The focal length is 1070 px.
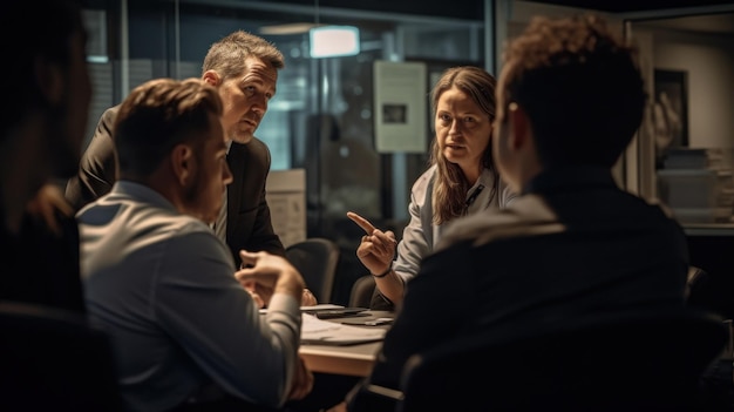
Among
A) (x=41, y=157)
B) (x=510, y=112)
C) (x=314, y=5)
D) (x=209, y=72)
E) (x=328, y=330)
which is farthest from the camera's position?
(x=314, y=5)

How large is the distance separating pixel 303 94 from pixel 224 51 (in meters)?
3.20

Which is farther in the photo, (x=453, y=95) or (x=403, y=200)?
(x=403, y=200)

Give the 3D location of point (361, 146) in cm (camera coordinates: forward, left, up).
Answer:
(734, 4, 41)

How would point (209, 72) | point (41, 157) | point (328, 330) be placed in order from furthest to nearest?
point (209, 72)
point (328, 330)
point (41, 157)

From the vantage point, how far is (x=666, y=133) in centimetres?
639

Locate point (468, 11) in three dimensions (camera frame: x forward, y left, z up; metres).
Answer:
(7.73, -0.73, 1.41)

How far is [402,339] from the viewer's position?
1.91 metres

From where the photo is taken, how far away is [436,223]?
387 cm

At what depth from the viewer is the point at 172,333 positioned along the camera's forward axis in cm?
213

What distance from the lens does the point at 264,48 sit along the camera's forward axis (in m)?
3.91

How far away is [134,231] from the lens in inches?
84.9

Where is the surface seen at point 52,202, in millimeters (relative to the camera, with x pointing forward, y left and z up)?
(1825, 538, 6)

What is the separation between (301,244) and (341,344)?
237 cm

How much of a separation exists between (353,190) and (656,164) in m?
2.05

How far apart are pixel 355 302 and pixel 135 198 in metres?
1.94

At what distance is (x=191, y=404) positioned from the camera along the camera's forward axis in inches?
87.6

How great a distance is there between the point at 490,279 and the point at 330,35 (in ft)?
17.9

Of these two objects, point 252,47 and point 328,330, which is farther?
point 252,47

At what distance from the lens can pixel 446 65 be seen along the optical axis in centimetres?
770

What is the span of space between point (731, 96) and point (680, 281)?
4.64 m

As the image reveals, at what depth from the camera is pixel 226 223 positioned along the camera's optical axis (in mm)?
3938

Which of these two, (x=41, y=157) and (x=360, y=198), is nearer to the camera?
(x=41, y=157)
